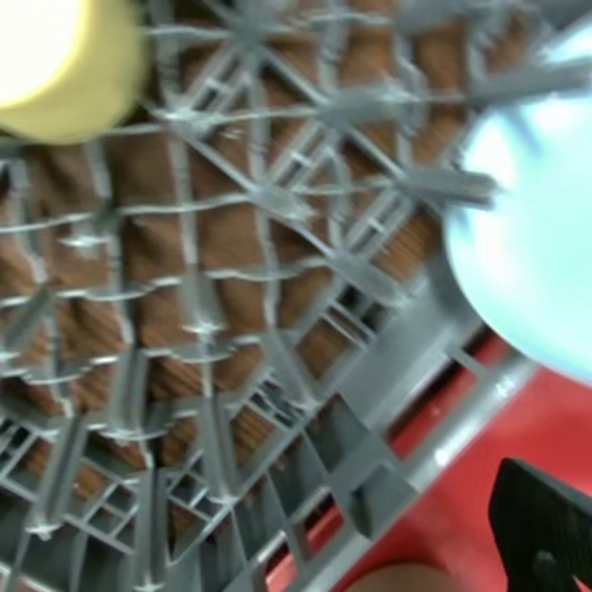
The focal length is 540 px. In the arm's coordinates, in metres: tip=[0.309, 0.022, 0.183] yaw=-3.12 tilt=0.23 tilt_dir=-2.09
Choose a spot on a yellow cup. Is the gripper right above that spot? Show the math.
Yellow cup: at (35, 63)
Spot straight below the gripper: (190, 275)
Offset right in the picture ≈ -0.044 m
Offset up in the picture ≈ 0.080 m
Picture right, in the arm's axes = (cos(yaw), sin(yaw)) = (cos(-3.12), sin(-3.12)) = (-1.000, -0.022)
Picture up, in the arm's axes = (-sin(yaw), cos(yaw)) = (0.022, -1.000)
Move = offset right × picture right + offset up × picture up = -0.044 × (-1.000, -0.022) + 0.080 × (0.022, -1.000) = (0.046, -0.079) m
Goal = tip + move = (0.309, 0.022) + (0.046, -0.079) = (0.355, -0.057) m
Distance to move = √(0.046² + (-0.079)²) = 0.091 m
Lined up (within 0.02 m)? 0.091 ≥ 0.02, so no
